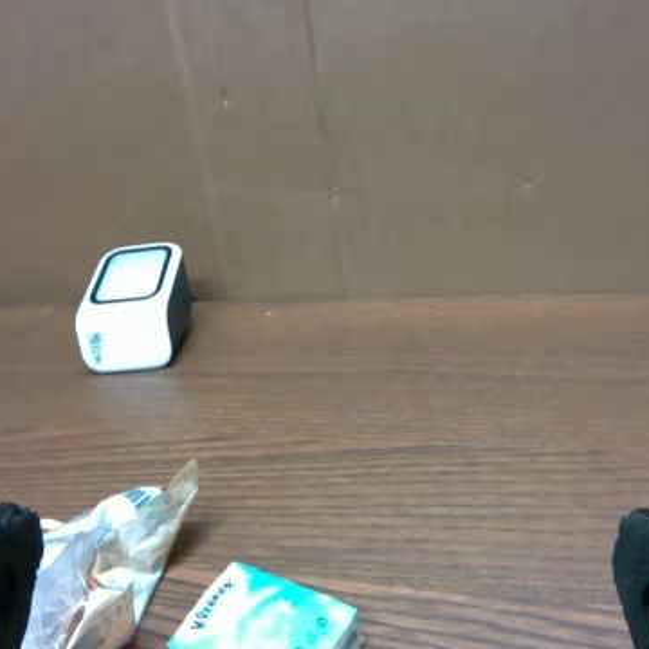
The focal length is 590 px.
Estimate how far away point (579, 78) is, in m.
0.506
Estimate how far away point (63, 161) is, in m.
0.675
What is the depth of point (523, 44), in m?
0.505
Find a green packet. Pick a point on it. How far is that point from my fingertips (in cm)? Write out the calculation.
Where the fingertips would meet: pixel (336, 536), depth ≈ 9.5 cm
Green packet: pixel (256, 612), depth ≈ 26.5 cm
Forward = object depth - fingertip depth = 26.5 - 9.5 = 17.0 cm
Right of the fingertips ≈ -3.6 cm
Down from the fingertips ≈ 9.7 cm
Straight-line distance = sqrt(forward^2 + right^2 + down^2) = sqrt(17.0^2 + (-3.6)^2 + 9.7^2) = 19.9 cm
